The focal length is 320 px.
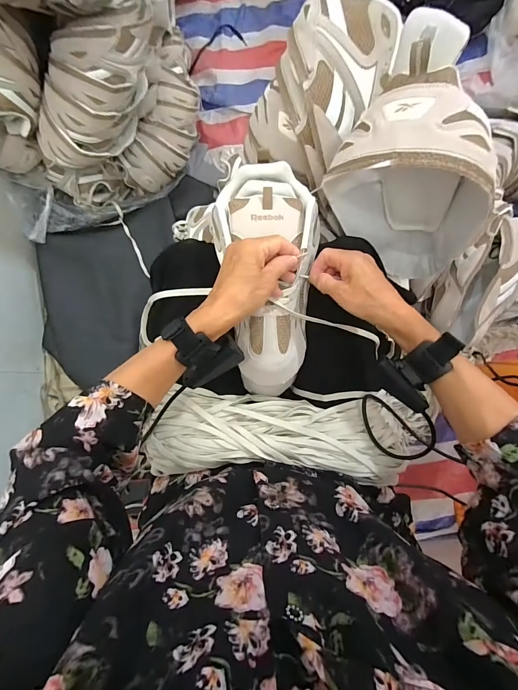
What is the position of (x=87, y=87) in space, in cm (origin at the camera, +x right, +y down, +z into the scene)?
(-30.0, -45.0, 56.1)

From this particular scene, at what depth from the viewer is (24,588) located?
7.45 inches

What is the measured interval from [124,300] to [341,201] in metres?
0.541

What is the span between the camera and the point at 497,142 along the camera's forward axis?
2.071ft

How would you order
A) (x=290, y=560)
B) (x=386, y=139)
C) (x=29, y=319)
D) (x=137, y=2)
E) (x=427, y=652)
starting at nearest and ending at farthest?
(x=427, y=652)
(x=290, y=560)
(x=386, y=139)
(x=137, y=2)
(x=29, y=319)

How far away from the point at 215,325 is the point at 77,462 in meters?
0.162

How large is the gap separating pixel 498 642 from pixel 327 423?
24.4cm

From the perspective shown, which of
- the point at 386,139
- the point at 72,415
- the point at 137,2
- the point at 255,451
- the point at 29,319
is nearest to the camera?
the point at 72,415

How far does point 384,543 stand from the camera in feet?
0.773

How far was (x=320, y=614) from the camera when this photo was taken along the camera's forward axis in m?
0.201

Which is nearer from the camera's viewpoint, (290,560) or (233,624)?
(233,624)

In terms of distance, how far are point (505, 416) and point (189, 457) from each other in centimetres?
33.5

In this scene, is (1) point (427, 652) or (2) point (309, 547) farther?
(2) point (309, 547)

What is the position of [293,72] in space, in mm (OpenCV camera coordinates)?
(38, -305, 360)

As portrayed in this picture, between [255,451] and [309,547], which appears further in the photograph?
[255,451]

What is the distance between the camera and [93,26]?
1.692 ft

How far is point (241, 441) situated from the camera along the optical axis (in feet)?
1.276

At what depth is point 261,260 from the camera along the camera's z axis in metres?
0.327

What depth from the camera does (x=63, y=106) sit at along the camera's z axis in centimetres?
56.1

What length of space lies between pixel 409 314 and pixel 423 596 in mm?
228

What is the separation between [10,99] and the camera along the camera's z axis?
54.4 cm

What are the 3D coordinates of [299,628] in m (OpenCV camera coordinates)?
(0.024, 0.170, 0.191)

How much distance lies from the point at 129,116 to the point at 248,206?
0.409m
